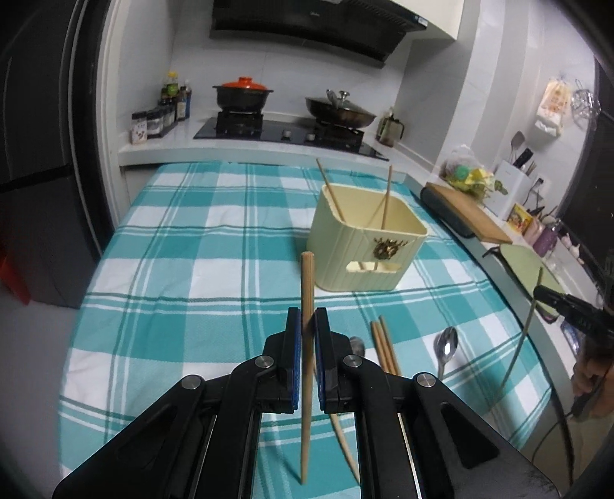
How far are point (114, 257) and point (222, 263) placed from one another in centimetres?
20.2

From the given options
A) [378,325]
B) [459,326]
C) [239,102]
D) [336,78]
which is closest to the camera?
[378,325]

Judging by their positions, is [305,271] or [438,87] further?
[438,87]

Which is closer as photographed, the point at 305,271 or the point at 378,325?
the point at 305,271

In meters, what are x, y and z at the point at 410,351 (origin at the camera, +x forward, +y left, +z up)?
(0.305, -0.153, -0.151)

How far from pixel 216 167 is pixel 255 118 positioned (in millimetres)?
351

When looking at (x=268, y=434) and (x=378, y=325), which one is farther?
(x=378, y=325)

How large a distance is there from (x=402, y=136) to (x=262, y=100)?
30.77 inches

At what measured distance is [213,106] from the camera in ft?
3.22

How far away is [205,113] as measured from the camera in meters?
0.99

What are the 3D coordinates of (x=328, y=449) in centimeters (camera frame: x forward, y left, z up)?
(18.5, -2.4, -21.2)

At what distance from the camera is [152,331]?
0.24 meters

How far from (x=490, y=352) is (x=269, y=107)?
4.297 ft

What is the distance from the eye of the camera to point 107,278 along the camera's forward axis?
276mm

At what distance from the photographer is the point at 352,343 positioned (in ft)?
0.89

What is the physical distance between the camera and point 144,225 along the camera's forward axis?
389 mm

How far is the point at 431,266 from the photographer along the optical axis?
47.9cm

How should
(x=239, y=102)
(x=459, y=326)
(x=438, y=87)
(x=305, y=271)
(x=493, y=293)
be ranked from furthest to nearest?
(x=438, y=87), (x=239, y=102), (x=493, y=293), (x=459, y=326), (x=305, y=271)

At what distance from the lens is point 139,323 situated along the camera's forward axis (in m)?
0.24

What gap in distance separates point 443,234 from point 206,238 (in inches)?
24.94

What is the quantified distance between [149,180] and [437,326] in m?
0.74

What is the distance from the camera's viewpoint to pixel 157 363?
0.707ft

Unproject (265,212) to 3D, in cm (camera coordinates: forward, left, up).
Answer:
(50.1, 8.8, 8.0)
